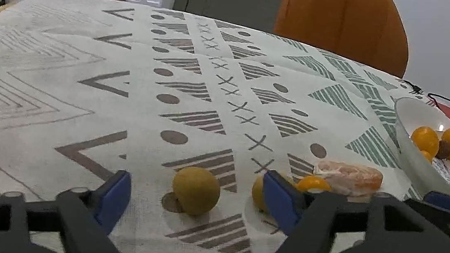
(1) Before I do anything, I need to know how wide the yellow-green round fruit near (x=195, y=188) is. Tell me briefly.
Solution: Around 2.4cm, I'd say.
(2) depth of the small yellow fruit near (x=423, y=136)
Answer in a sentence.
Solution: That's 26.6cm.
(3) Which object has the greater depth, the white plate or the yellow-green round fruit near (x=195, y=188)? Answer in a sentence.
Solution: It would be the white plate.
